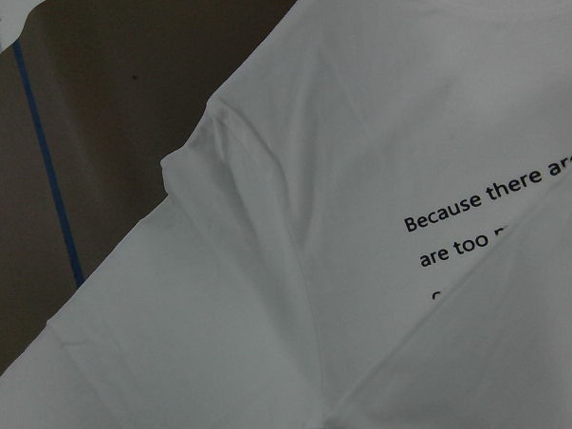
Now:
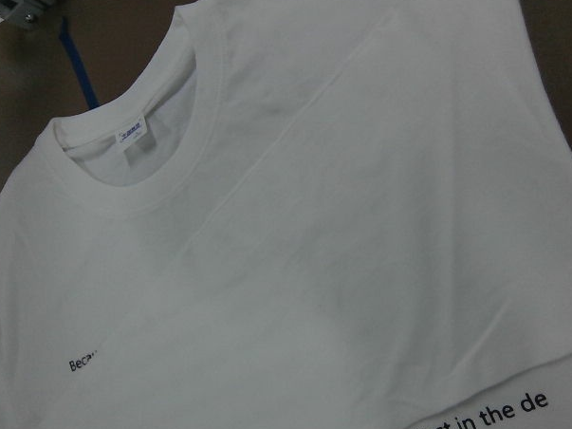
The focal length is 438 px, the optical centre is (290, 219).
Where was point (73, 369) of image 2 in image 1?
[411, 229]
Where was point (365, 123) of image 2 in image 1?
out of view
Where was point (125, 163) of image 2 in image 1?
out of view
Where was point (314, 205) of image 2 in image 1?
out of view
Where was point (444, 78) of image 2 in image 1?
out of view
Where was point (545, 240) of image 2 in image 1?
out of view
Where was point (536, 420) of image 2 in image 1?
out of view
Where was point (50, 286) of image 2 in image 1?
[377, 121]
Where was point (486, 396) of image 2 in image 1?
out of view
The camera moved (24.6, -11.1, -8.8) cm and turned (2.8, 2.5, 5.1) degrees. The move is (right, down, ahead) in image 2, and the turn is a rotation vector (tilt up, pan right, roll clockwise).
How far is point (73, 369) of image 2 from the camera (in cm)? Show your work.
In image 1: (411, 229)
Lens distortion: small
Corrected for the turn = (411, 229) rotated by (-2.8, -2.5, -5.1) degrees = (392, 240)
Parallax in x = 392 - 73 = 319 px
Pixels from centre = 392 - 290 = 102 px
Depth = (focal length × move right - pixels from centre × move ahead) / parallax = (438 × 24.6 - 102 × (-8.8)) / 319 = (10774.8 - (-897.6)) / 319 = 11672.4 / 319 = 36.6 cm
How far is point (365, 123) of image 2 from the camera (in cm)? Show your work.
In image 1: out of view, so can't triangulate
Depth by eye ≈ 28.0 cm
